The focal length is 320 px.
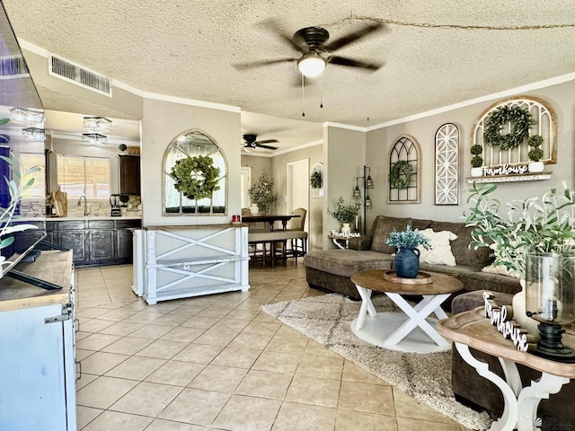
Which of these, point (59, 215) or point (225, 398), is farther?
point (59, 215)

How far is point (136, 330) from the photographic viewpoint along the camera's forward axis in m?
3.04

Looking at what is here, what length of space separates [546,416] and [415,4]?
2498 millimetres

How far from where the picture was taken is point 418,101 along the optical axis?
4312mm

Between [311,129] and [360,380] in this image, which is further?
[311,129]

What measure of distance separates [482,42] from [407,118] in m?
2.36

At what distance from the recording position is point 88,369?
2.32 m

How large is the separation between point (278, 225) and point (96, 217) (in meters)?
4.01

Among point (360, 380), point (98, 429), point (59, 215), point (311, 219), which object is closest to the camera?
point (98, 429)

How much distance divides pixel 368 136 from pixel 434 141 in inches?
50.9

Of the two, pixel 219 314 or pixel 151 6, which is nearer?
pixel 151 6

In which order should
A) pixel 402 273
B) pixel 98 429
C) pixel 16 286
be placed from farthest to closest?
pixel 402 273
pixel 98 429
pixel 16 286

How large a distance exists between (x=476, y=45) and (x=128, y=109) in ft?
11.8

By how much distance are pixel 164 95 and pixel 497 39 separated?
11.6ft

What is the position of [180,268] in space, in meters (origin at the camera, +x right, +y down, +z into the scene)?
(-1.36, 0.68, 4.10)

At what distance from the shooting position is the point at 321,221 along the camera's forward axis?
7.34m

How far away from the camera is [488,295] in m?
1.73

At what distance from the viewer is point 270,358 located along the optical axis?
2484mm

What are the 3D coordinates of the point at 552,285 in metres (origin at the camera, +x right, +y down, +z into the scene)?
(0.97, 0.26, 1.19)

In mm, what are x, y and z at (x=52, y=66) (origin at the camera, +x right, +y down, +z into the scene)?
(-2092, -1324, 2889)

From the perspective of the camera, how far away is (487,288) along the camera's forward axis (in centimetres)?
311

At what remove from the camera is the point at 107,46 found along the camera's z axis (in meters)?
2.79

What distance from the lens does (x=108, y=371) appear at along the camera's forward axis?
7.52ft
